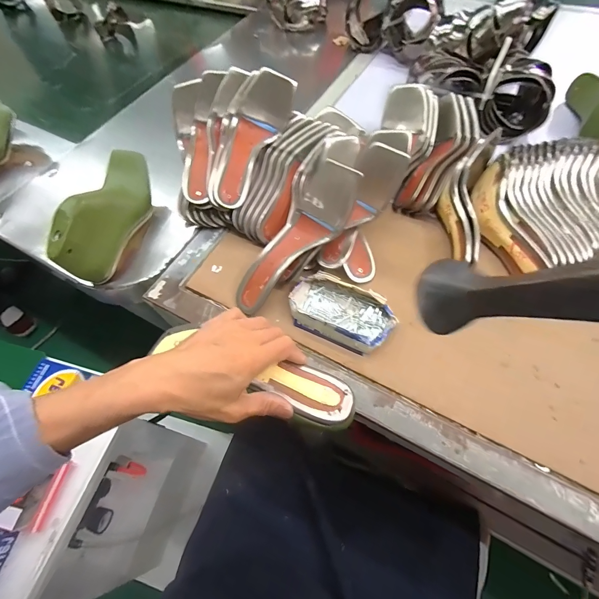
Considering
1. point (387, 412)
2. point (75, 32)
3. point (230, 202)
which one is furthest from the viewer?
point (75, 32)

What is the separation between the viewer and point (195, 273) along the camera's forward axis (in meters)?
0.478

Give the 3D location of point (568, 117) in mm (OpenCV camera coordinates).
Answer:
(501, -339, 589)

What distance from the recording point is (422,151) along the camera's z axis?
52.3 cm

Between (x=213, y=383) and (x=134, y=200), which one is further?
(x=134, y=200)

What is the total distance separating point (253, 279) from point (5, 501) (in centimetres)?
30.8

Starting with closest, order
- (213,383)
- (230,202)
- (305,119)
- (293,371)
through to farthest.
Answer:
1. (213,383)
2. (293,371)
3. (230,202)
4. (305,119)

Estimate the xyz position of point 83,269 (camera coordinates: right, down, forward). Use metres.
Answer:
(-0.305, -0.042, 0.446)

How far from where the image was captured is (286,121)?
1.690 feet

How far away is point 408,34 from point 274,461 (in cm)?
96.1

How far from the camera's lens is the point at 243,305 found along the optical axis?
0.431m

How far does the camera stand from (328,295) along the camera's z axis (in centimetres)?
44.0

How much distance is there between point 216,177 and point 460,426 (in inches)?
18.01

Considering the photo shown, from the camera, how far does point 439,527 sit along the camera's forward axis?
0.535m

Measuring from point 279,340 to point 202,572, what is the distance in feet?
1.250

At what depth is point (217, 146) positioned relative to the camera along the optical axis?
0.482 metres

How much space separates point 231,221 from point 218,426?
68.0cm

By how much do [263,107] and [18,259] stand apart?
1.477 metres

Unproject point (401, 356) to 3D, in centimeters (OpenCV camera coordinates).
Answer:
(12.8, 7.2, 39.8)

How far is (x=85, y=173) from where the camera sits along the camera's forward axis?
68.7 centimetres

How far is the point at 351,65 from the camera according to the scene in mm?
731

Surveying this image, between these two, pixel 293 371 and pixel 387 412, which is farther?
pixel 387 412

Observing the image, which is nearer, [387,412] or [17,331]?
[387,412]
